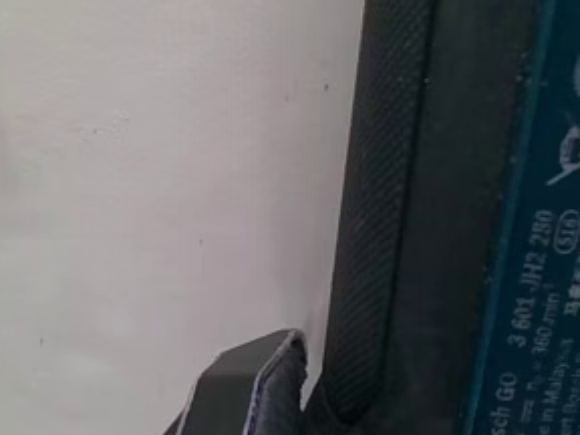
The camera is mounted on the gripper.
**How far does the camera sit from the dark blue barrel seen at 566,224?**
About 6.2 centimeters

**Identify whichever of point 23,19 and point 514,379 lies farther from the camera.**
Point 23,19

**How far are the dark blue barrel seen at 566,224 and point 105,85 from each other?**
About 6.0 centimeters

